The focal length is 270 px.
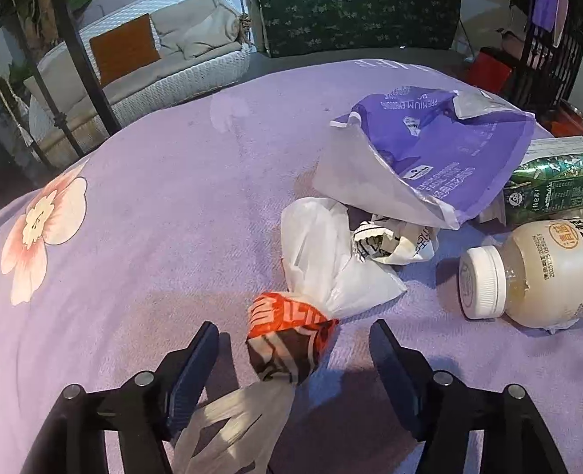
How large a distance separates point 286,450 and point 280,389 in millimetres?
38

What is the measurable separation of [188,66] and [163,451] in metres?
1.191

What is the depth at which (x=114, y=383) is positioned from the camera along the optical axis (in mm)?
109

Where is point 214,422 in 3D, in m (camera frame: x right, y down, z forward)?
(-0.034, 0.079, 0.095)

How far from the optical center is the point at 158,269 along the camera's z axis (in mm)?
146

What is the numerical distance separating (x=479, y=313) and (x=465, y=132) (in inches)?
4.84

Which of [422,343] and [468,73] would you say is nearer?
[422,343]

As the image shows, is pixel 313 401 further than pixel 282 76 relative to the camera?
No

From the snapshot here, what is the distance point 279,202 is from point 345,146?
0.059 meters

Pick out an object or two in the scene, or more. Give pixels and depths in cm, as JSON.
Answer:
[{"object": "red-and-brown wrapper knot", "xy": [288, 343], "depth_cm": 9.3}, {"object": "purple floral-cloth worktop", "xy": [152, 205], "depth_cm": 17.0}]

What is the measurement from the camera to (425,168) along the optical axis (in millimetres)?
132

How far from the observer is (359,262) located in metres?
0.120

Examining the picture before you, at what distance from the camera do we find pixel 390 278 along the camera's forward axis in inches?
4.95

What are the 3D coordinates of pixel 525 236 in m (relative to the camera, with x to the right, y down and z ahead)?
(0.123, -0.003, 0.104)

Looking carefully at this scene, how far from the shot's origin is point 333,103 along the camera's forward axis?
0.717 feet

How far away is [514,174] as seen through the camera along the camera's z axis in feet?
0.401

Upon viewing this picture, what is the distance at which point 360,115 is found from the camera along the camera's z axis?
0.126 meters

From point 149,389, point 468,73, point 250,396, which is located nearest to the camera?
point 149,389
